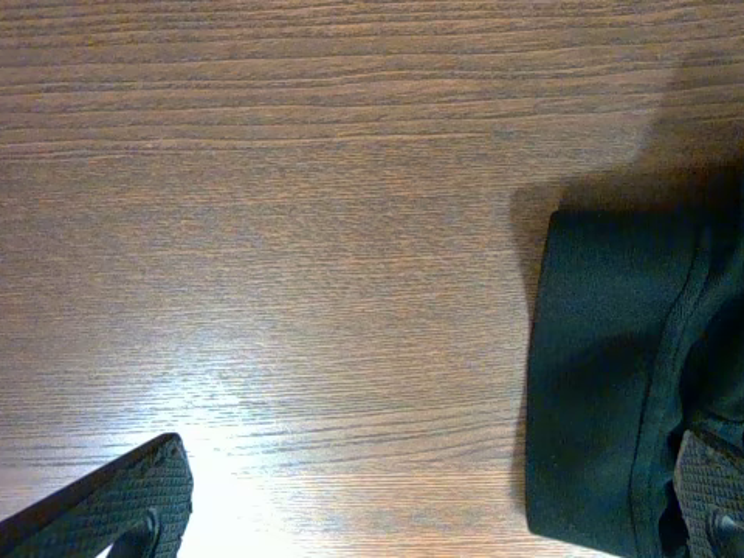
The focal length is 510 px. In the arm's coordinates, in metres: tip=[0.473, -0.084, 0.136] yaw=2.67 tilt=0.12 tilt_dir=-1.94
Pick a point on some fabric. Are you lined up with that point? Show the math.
Fabric: pixel (733, 324)
Spot straight below the gripper: (439, 251)
Offset right in the image: about 0.129 m
Offset up in the image: about -0.025 m
Image right, in the arm's axes = (cos(yaw), sin(yaw)) = (cos(2.67), sin(2.67)) = (-0.891, 0.454)
Image up, in the arm's axes = (-sin(yaw), cos(yaw)) = (-0.454, -0.891)
Move = offset right * image right + offset up * image up = 0.129 * (-0.891, 0.454) + (-0.025) * (-0.454, -0.891) = (-0.104, 0.081) m
Goal = tip + move = (0.473, -0.084) + (-0.104, 0.081) = (0.369, -0.003) m
Length of the move = sqrt((-0.104)^2 + 0.081^2) = 0.132 m
Lined up (within 0.02 m)? 0.132 >= 0.02, so no
